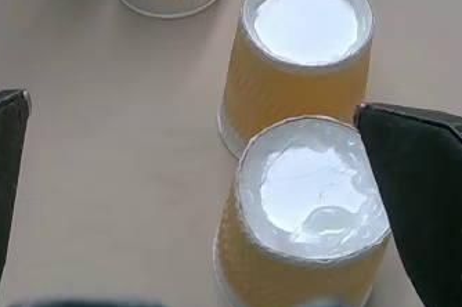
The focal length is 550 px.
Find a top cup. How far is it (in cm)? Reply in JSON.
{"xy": [302, 47], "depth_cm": 21.0}
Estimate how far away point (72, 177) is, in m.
0.275
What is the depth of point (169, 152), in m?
0.278
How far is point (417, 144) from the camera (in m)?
0.082
